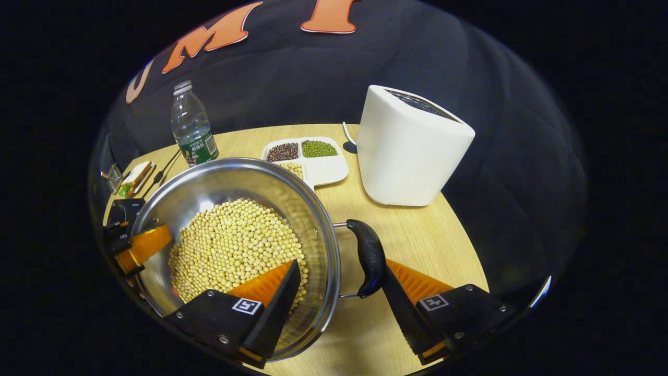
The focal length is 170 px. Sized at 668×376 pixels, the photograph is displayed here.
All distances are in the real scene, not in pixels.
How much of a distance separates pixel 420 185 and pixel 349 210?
10.1 cm

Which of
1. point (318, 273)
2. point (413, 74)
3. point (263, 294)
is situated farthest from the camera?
point (413, 74)

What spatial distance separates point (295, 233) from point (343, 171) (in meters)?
0.139

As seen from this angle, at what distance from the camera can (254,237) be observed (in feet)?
0.557

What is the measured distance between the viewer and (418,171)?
0.573 feet

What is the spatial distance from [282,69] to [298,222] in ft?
1.552

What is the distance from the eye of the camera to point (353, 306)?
13.2cm

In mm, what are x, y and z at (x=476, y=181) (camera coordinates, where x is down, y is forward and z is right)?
(-40, 429, 497)

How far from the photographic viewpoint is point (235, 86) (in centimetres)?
33.9

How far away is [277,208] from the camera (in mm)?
190

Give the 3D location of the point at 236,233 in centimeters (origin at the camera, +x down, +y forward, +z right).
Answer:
(5.6, 17.0, -11.8)

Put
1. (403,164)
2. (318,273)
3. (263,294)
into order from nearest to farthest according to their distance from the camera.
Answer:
(263,294), (318,273), (403,164)

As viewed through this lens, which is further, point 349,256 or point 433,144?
point 349,256

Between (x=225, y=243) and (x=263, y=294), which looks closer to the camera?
(x=263, y=294)

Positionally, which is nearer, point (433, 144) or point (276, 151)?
point (433, 144)

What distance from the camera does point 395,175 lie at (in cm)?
18.4

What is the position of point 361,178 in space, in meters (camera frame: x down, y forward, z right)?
(-0.024, 0.253, 0.041)

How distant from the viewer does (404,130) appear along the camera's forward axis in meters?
0.144

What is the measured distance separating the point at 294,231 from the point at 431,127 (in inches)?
7.47

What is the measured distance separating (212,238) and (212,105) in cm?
50.2

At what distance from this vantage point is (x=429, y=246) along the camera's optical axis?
0.608ft

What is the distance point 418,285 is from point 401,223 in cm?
13.6

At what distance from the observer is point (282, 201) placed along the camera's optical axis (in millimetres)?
183
